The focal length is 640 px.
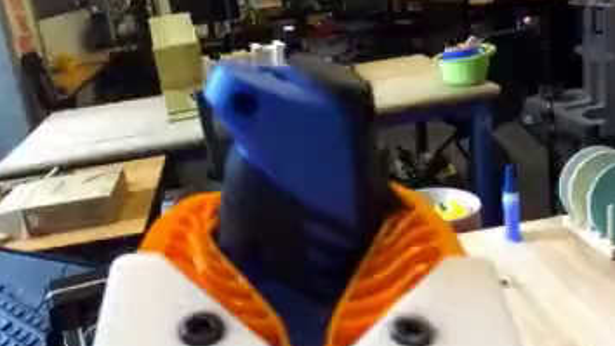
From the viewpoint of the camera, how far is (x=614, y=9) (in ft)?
11.92

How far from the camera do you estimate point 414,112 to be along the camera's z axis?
78.85 inches

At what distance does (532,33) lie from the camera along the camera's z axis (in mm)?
4047

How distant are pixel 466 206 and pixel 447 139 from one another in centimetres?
204.9

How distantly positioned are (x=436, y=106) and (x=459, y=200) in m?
0.81

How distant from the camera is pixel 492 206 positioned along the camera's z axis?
2162mm

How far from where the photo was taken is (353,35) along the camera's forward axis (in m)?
4.38

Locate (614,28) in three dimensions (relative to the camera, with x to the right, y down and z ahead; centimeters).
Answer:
(176.7, -83.4, 367.1)

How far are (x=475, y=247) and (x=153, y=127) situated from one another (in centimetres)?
159.0

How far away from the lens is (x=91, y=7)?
4669mm

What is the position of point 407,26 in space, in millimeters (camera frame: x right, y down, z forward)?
(717, -1052, 4553)

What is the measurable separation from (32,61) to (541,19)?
10.565 feet

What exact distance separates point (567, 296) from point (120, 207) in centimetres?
113.3

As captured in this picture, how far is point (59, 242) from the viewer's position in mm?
1473

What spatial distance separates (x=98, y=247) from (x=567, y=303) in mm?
1047

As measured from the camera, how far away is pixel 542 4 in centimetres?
429.3

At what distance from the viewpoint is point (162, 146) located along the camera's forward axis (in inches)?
81.81

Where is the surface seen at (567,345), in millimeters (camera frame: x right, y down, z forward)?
(287, 190, 718)
